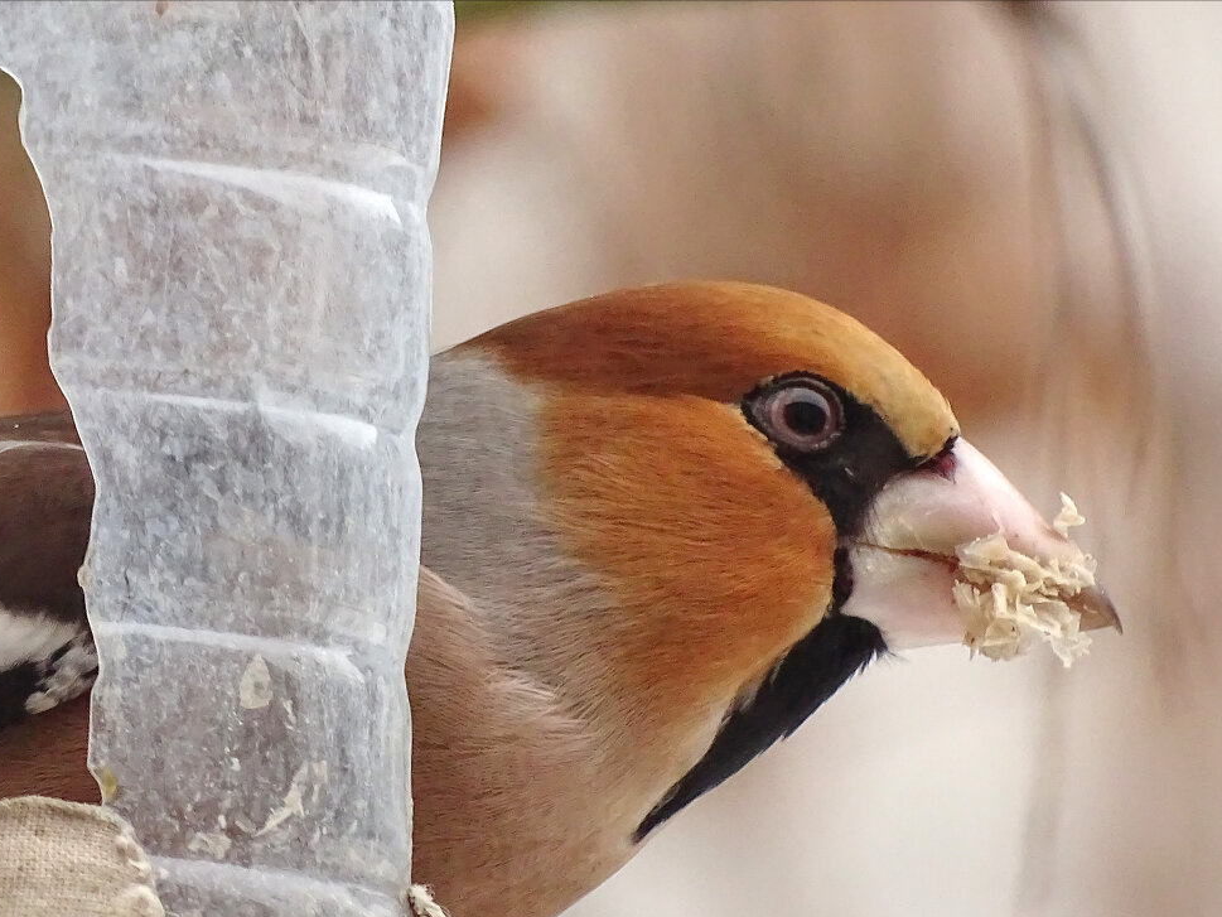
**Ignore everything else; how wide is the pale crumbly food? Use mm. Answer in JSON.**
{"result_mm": 10}

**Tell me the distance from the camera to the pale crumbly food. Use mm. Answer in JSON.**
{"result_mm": 153}

